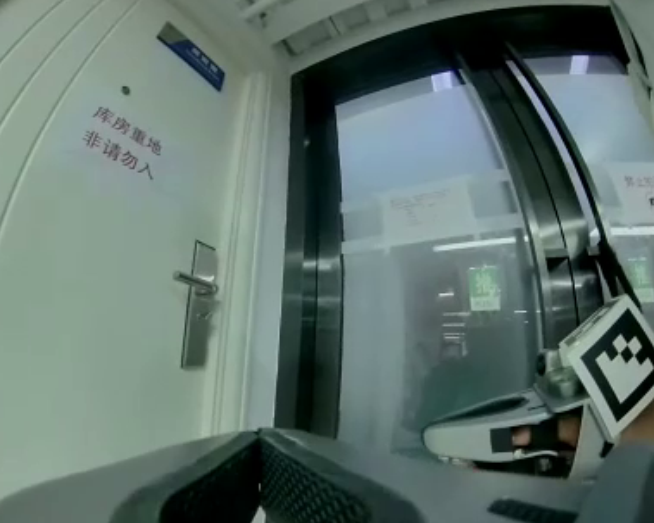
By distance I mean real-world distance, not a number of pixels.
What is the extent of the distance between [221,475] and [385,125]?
1.391 m

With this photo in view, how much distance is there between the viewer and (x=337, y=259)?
105.9 cm

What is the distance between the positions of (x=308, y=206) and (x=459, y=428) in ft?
3.339

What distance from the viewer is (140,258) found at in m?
0.479

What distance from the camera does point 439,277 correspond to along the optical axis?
0.894 metres

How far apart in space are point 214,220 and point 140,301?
34.6 cm

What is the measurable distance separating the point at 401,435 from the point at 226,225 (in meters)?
0.876

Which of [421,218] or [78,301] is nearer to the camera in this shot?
[78,301]

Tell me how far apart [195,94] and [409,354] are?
1.106m

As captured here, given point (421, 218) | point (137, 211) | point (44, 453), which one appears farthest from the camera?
point (421, 218)

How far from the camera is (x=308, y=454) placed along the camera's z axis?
0.076 metres

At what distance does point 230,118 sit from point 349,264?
2.342 feet

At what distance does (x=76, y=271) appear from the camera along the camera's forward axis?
1.117 ft

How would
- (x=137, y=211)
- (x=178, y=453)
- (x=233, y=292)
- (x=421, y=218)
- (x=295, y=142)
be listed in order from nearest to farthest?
1. (x=178, y=453)
2. (x=137, y=211)
3. (x=233, y=292)
4. (x=421, y=218)
5. (x=295, y=142)

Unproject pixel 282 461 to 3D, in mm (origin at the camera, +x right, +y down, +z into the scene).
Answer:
(-12, 71, 76)

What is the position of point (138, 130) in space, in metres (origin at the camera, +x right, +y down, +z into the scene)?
(-0.441, -0.353, 0.518)

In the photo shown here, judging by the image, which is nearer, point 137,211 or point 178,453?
point 178,453

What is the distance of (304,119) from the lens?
1285 millimetres

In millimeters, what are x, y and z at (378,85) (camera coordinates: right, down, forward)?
(312, -933, 1332)

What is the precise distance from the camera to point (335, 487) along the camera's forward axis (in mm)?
59

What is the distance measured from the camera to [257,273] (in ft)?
2.655

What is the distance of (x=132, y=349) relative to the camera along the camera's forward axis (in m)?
0.414

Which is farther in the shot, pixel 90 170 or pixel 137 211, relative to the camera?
pixel 137 211
